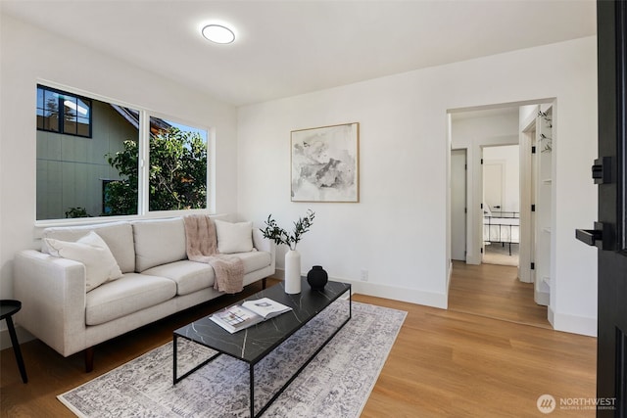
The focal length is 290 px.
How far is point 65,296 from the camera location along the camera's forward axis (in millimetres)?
1759

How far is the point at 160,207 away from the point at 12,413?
86.6 inches

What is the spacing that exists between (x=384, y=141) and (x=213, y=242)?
2294 mm

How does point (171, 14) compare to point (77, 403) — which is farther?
point (171, 14)

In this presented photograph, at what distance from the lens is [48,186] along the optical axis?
8.13ft

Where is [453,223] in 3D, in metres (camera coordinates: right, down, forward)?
(2.54, 0.27, 5.24)

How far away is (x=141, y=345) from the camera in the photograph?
2.24 m

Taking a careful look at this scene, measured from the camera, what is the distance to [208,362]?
198 centimetres

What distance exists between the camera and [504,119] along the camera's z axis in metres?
4.68

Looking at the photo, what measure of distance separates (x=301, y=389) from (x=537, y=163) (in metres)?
3.44

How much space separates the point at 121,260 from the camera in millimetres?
2568

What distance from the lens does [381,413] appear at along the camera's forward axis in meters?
1.54

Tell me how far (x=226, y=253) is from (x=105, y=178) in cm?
143

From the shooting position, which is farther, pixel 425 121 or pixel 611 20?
pixel 425 121

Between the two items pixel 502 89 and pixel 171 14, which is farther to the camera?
pixel 502 89

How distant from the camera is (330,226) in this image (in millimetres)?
3627

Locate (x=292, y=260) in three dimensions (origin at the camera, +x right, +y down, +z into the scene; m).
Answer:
(-0.17, 0.42, 2.34)

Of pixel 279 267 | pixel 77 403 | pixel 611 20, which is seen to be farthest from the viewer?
pixel 279 267

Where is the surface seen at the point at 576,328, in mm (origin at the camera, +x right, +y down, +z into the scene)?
(2243, 1019, 2453)

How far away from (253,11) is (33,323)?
8.81 feet

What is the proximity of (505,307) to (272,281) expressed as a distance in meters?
2.71

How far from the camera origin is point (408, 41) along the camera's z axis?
2.50 m

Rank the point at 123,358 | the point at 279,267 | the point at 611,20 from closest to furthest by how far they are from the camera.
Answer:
the point at 611,20, the point at 123,358, the point at 279,267
